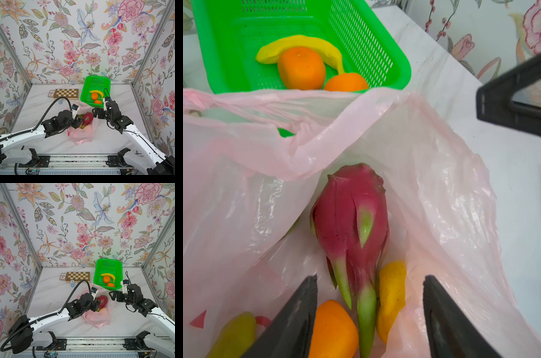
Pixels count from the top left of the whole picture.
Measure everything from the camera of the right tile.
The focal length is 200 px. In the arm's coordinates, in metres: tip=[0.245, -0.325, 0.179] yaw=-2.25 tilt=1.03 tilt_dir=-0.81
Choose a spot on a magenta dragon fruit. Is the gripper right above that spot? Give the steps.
Magenta dragon fruit: pixel (350, 217)
Where the gripper would land: (343, 297)
Error right in the image ≈ 0.000 m
Error up in the image ≈ 0.064 m
Image right, in the arm's axes = (cos(yaw), sin(yaw)) = (cos(-2.25), sin(-2.25)) = (-0.628, -0.778)
Image up, in the arm's axes = (-sin(yaw), cos(yaw)) = (0.778, -0.628)
Move = error right × image right + error up × image up = 0.000 × (-0.628, -0.778) + 0.064 × (0.778, -0.628) = (0.050, -0.040) m
Goal = tip + move = (0.245, -0.325) + (0.050, -0.040) = (0.295, -0.365) m
Distance to move = √(0.050² + (-0.040)²) = 0.064 m
Lined up (within 0.02 m)? 0.064 ≥ 0.02, so no
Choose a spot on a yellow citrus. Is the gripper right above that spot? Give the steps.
Yellow citrus: pixel (392, 294)
Where the gripper would land: (343, 297)
Error right in the image ≈ 0.044 m
Error up in the image ≈ 0.002 m
Image right, in the arm's axes = (cos(yaw), sin(yaw)) = (cos(-2.25), sin(-2.25)) = (-0.628, -0.778)
Image up, in the arm's axes = (-sin(yaw), cos(yaw)) = (0.778, -0.628)
Move = error right × image right + error up × image up = 0.044 × (-0.628, -0.778) + 0.002 × (0.778, -0.628) = (-0.026, -0.035) m
Goal = tip + move = (0.245, -0.325) + (-0.026, -0.035) = (0.219, -0.360) m
Distance to move = √((-0.026)² + (-0.035)²) = 0.044 m
Lined up (within 0.02 m)? 0.044 ≥ 0.02, so no
